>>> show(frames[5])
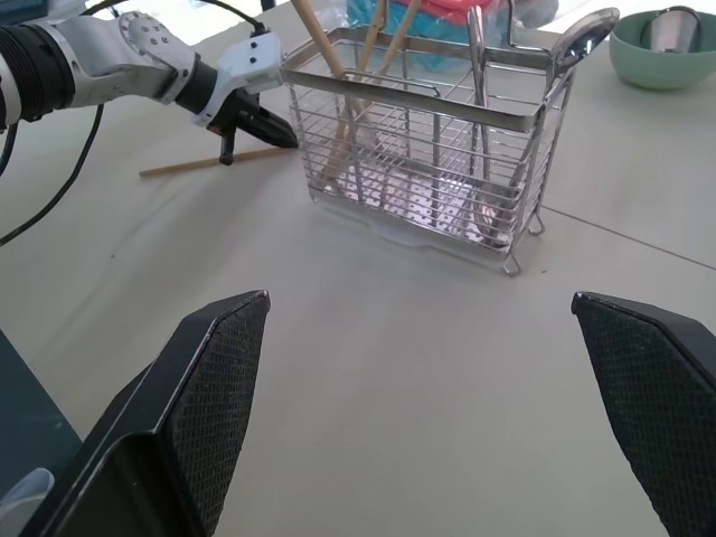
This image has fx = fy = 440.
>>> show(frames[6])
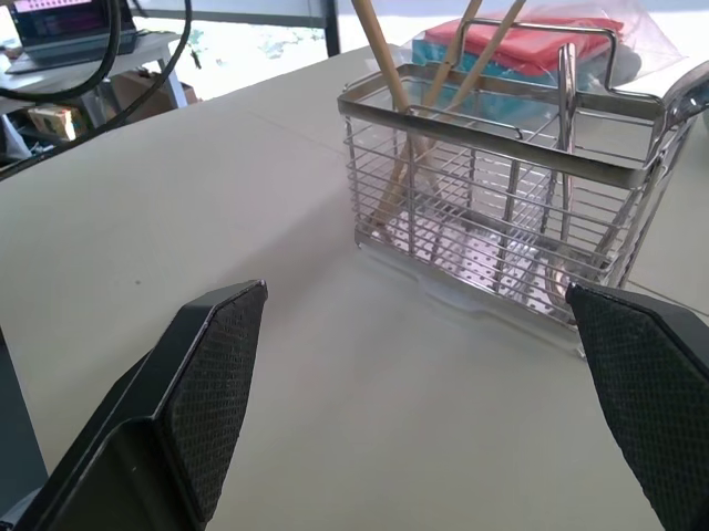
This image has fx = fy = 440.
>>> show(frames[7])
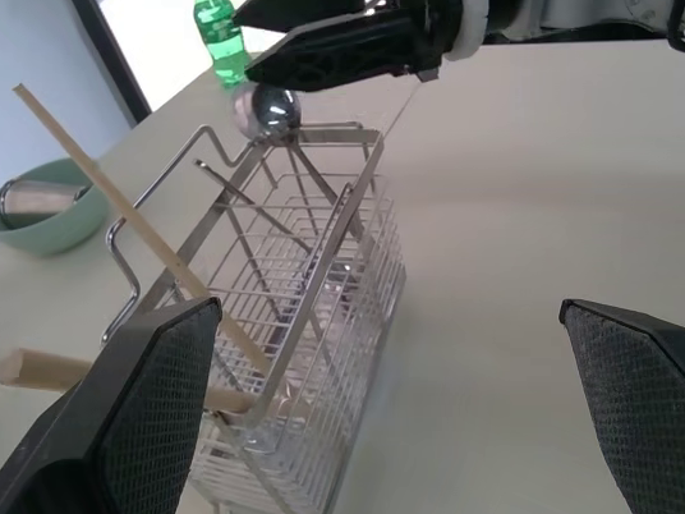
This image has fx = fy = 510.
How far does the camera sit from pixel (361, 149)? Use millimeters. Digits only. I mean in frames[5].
372
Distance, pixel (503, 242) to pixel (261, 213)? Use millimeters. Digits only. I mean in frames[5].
232
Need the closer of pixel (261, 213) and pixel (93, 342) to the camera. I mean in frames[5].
pixel (93, 342)
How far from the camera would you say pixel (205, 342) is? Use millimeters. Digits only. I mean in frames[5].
70
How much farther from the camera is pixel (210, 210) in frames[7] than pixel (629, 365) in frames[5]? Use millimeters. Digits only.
202
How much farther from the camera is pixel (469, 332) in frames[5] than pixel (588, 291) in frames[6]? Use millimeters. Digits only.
225
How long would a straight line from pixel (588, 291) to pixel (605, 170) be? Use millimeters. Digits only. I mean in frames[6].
150
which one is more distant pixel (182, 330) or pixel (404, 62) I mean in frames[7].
pixel (404, 62)
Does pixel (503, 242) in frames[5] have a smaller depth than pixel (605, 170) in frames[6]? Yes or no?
no
